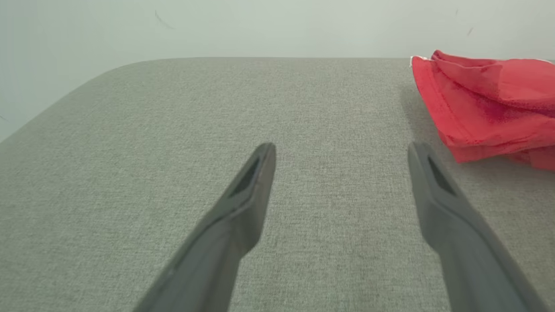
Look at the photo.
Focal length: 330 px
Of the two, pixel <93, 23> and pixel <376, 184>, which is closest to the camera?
pixel <376, 184>
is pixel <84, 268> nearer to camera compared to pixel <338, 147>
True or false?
True.
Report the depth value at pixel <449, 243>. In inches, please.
2.8
